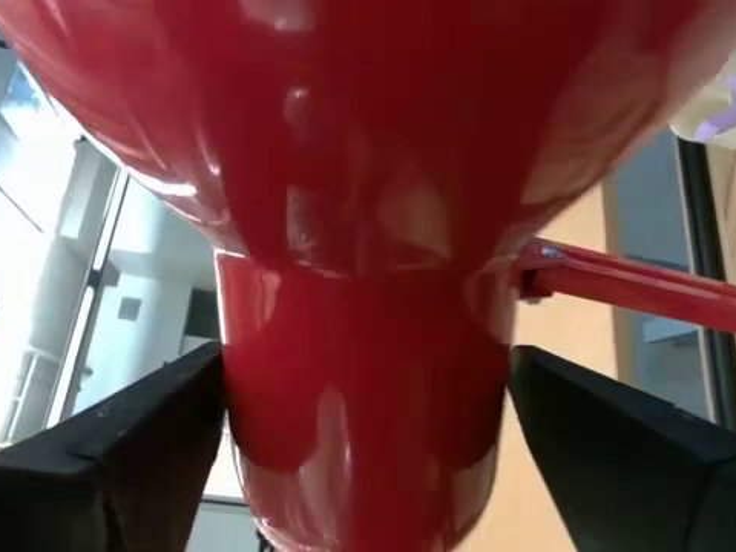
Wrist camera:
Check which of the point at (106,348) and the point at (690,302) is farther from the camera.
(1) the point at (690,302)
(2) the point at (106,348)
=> 2
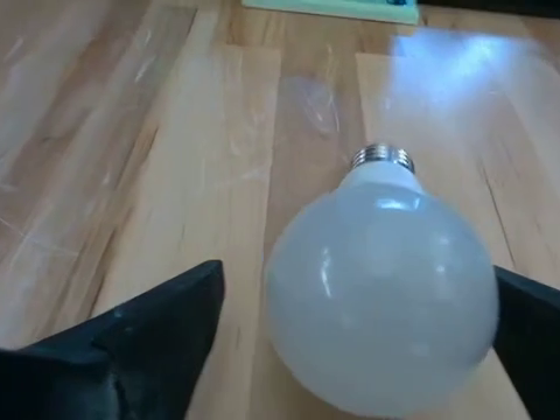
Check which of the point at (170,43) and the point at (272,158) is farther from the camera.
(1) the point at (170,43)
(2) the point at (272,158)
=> 1
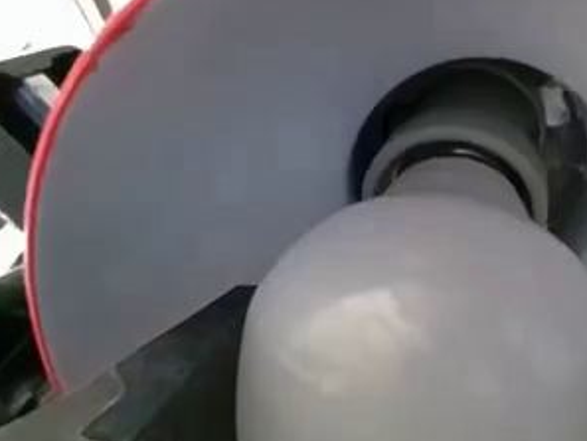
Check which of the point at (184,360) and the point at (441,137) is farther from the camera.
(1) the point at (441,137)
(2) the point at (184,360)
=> 1
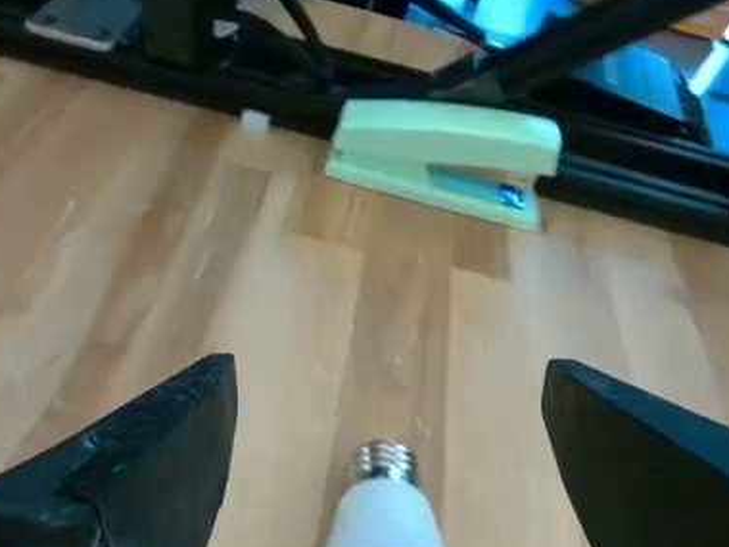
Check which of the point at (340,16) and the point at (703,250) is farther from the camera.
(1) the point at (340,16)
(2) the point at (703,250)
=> 1
